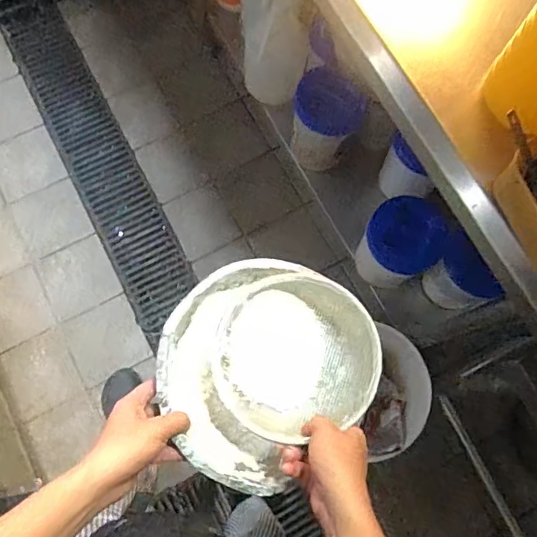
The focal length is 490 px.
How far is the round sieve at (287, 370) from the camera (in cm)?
59.9
